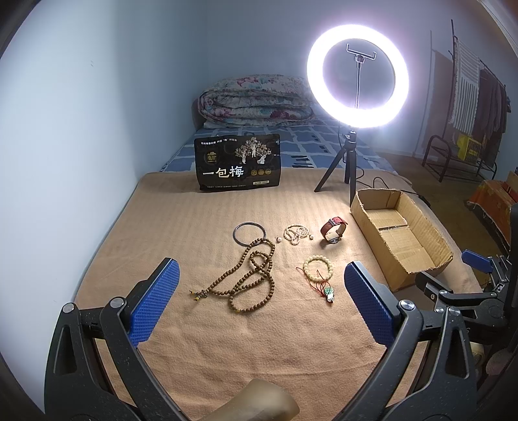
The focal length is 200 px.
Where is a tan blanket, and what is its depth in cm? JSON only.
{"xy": [194, 227], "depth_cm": 44.6}
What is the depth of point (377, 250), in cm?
34.5
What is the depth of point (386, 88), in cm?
35.2
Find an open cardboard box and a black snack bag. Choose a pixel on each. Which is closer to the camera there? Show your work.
Open cardboard box: pixel (401, 240), depth ≈ 38.9 cm
Black snack bag: pixel (238, 165), depth ≈ 54.0 cm
Depths: 38.9 < 54.0
Answer: open cardboard box
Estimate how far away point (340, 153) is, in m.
0.494
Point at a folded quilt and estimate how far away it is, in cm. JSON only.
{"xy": [256, 100], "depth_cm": 107.0}
